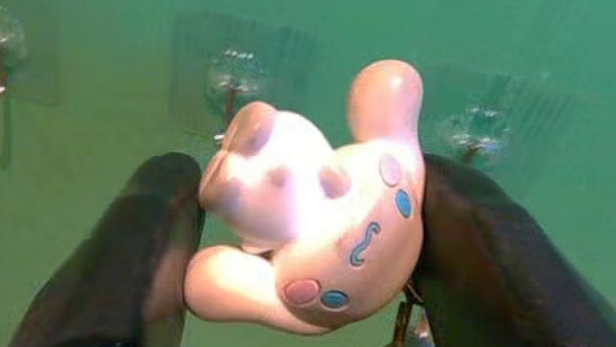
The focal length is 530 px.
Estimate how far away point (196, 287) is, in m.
0.083
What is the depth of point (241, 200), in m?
0.084
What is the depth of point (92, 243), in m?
0.071
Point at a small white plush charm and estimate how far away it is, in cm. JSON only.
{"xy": [325, 220], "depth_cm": 8.3}
